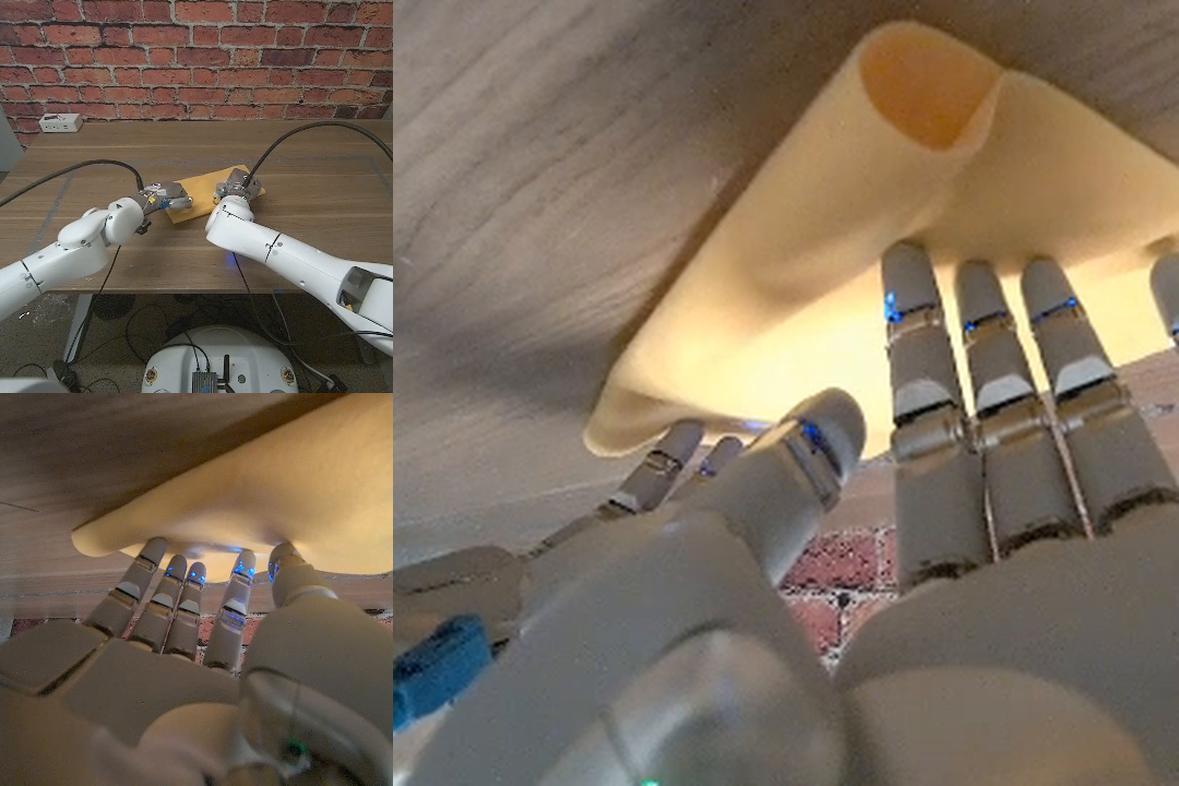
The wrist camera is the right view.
- What is the depth value of the spot at (457, 74) in centimeters?
- Maybe 12.4 cm.
- Estimate the camera's range to the spot at (701, 394). Report lengths in centimeters.
- About 26.0 cm from the camera.
- I'm checking: the spot at (697, 313) further than 10 cm from the camera? True or false?
- True.
- Calculate the distance from the spot at (457, 74) to the spot at (469, 454). Report lengths in centimeters.
- About 27.0 cm.
- i need the depth for the spot at (646, 371)
Report lengths in centimeters.
- Depth: 24.1 cm.
- Can you tell how far the spot at (743, 209) is from the camera in centimeters?
- Maybe 15.0 cm.
- The spot at (469, 454) is how far from the camera in centimeters?
- 36.5 cm from the camera.
- the spot at (579, 359) further than 35 cm from cam
True or false?
- False.
